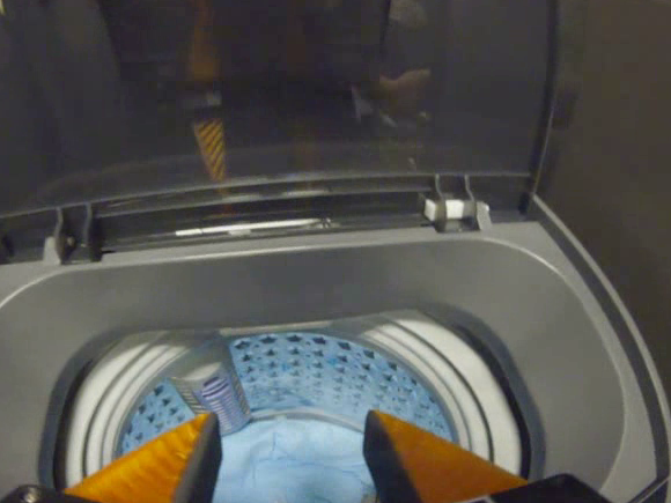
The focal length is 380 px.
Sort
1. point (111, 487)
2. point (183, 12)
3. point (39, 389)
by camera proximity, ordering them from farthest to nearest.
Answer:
point (39, 389), point (183, 12), point (111, 487)

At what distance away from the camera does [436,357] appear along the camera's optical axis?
0.688 feet

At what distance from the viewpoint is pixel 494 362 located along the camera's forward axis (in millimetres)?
213

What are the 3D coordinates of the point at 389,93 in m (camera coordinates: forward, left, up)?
(0.181, -0.030, 0.094)

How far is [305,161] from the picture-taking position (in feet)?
0.674

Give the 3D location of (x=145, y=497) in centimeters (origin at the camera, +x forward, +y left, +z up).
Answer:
(7.0, 4.9, -7.5)

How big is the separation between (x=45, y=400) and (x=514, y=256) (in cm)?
27.8

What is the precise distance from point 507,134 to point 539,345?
0.136 m

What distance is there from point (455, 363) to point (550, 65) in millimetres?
205

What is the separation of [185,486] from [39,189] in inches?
7.25

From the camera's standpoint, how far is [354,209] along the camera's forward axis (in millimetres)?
226

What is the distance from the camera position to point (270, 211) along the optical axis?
0.722 feet

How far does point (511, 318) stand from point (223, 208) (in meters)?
0.184

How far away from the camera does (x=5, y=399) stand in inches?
4.96

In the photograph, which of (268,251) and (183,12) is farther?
(268,251)

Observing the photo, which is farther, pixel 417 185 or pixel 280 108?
pixel 417 185

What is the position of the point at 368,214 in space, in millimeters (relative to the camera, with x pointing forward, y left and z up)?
(222, -20, 25)

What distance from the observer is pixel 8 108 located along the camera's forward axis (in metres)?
0.122

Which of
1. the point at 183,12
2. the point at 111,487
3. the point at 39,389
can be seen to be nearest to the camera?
the point at 111,487

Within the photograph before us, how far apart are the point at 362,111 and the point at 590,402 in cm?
20.6

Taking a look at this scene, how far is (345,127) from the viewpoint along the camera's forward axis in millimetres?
193

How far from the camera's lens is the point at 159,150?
17.7 centimetres

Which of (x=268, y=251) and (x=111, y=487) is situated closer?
(x=111, y=487)
